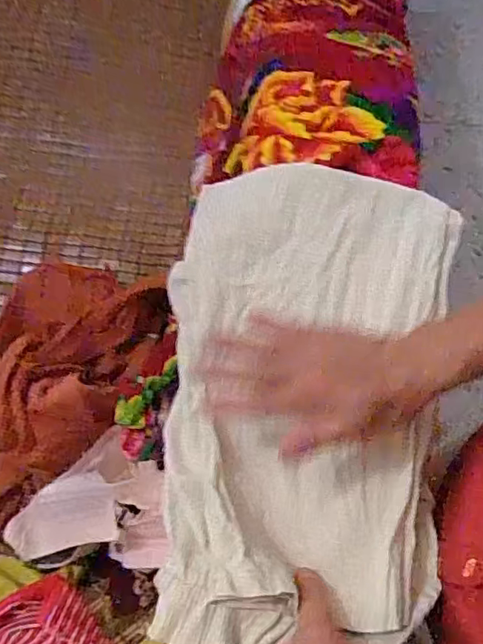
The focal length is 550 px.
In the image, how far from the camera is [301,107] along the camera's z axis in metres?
0.574

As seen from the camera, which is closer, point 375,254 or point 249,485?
point 249,485

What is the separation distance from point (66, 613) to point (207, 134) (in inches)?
25.91

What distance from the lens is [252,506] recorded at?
40.2 cm

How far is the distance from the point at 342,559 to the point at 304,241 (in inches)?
10.41

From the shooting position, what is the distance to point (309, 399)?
36.7 cm

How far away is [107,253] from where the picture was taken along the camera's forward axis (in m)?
0.869

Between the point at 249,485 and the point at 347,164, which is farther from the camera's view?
the point at 347,164

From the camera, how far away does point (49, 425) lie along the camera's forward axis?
0.679 m

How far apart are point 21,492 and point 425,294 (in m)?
0.551

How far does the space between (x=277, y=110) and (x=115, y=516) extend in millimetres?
466

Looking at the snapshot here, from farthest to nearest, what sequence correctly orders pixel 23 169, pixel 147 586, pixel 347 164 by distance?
1. pixel 23 169
2. pixel 147 586
3. pixel 347 164

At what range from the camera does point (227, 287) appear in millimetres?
476

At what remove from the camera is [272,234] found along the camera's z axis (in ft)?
1.612

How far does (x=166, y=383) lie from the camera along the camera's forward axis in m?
0.589

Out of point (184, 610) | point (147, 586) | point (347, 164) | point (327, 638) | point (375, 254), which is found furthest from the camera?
point (147, 586)

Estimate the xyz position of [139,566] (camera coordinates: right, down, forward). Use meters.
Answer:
(-0.117, 0.282, 0.621)

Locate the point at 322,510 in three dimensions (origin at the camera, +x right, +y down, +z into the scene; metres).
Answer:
(0.061, 0.142, 0.394)

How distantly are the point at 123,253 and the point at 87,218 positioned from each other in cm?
7.5

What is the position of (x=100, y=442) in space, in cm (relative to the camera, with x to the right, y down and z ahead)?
(-17.2, 15.2, 69.4)

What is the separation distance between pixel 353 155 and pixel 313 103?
0.083 m

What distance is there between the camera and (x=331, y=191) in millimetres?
498
